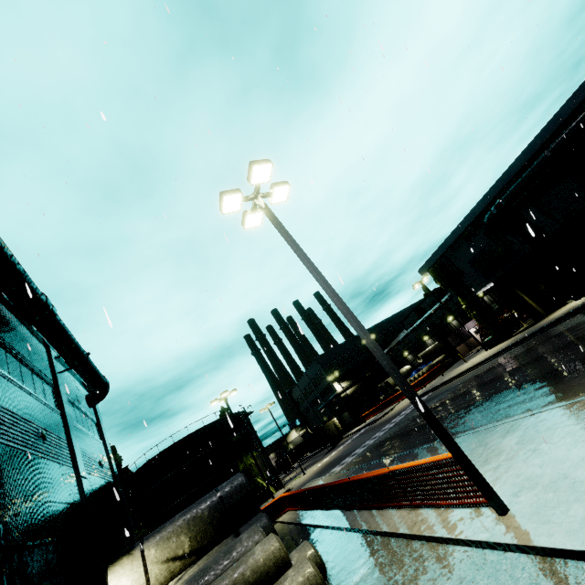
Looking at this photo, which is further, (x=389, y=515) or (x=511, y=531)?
(x=389, y=515)

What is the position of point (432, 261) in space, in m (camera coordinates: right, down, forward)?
(14.93, -3.26, 31.12)

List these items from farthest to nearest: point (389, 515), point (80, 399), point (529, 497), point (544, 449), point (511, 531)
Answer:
point (80, 399)
point (389, 515)
point (544, 449)
point (529, 497)
point (511, 531)

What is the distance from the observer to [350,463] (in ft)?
78.2

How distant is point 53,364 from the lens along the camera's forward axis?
1634 cm

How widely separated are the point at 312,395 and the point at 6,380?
62540 millimetres

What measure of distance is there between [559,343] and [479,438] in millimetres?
10008

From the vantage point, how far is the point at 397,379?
21.9ft

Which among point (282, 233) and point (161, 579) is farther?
point (161, 579)

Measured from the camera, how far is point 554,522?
4578 millimetres

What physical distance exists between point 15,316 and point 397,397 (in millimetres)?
44922

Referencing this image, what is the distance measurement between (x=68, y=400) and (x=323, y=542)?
16.2 m

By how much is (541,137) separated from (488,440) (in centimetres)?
2291

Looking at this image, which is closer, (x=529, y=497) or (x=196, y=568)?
(x=529, y=497)

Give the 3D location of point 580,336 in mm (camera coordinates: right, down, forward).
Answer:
(13865, 2131, 14062)

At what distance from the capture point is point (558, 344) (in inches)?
614

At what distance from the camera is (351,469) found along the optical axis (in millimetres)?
19547

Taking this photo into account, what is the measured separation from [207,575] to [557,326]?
2424 cm

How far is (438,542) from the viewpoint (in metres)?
6.31

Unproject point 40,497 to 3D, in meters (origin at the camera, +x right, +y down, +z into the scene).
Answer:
(-8.65, 7.05, 10.05)

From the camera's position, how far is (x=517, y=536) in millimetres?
4809

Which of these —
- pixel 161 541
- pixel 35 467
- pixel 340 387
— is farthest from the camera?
pixel 340 387

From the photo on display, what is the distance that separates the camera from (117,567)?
34.8 ft
